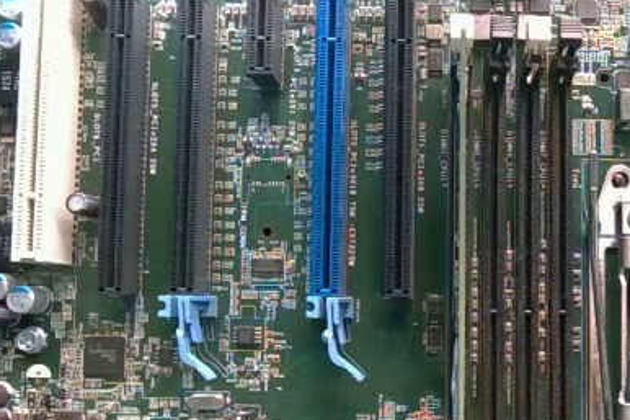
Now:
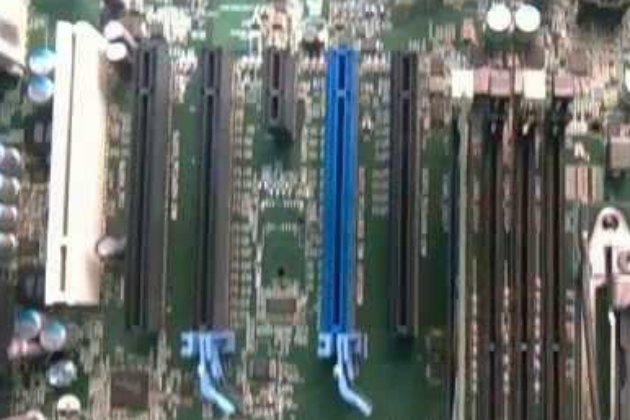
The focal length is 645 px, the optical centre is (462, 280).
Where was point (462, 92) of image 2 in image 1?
[462, 33]
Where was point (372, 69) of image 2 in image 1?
[366, 15]
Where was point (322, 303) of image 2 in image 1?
[311, 265]
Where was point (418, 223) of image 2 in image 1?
[415, 179]
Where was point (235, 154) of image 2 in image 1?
[219, 106]
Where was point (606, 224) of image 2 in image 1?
[616, 181]
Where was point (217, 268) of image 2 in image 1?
[199, 227]
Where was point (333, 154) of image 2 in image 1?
[323, 105]
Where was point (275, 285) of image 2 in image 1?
[260, 245]
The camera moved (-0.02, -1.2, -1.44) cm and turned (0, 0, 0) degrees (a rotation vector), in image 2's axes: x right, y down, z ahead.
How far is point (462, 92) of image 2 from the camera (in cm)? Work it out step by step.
Same point in image 1: (462, 33)
Lens distortion: small
Without the rotation = (462, 33) rotated by (0, 0, 0) degrees = (462, 33)
Shift in y = 33 - 92 = -59 px
Pixels from centre = 33 - 280 = -247 px
Depth = (focal length * move down - pixels from centre * move ahead) / shift = (645 * (-1.2) - (-247) * (-1.44)) / (-59) = (-774 - 355.68) / (-59) = -1129.68 / (-59) = 19.1 cm
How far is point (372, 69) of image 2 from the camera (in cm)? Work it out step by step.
Same point in image 1: (366, 15)
Lens distortion: small
Without the rotation = (366, 15) rotated by (0, 0, 0) degrees = (366, 15)
Shift in y = 15 - 69 = -54 px
Pixels from centre = 15 - 280 = -265 px
Depth = (focal length * move down - pixels from centre * move ahead) / shift = (645 * (-1.2) - (-265) * (-1.44)) / (-54) = (-774 - 381.6) / (-54) = -1155.6 / (-54) = 21.4 cm
